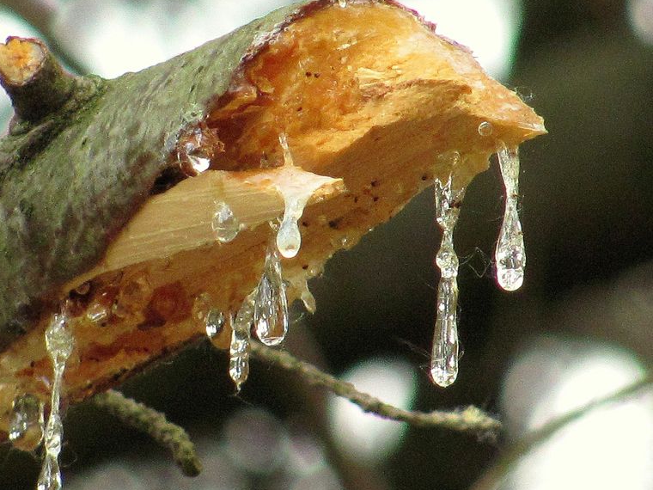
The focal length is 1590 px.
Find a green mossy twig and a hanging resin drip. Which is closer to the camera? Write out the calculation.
Green mossy twig: pixel (379, 407), depth ~ 26.4 cm
Hanging resin drip: pixel (51, 435), depth ~ 22.4 cm
Depths: 22.4 < 26.4
Closer: hanging resin drip
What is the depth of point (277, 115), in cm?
20.1
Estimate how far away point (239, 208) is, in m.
0.194
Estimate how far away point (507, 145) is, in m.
0.205
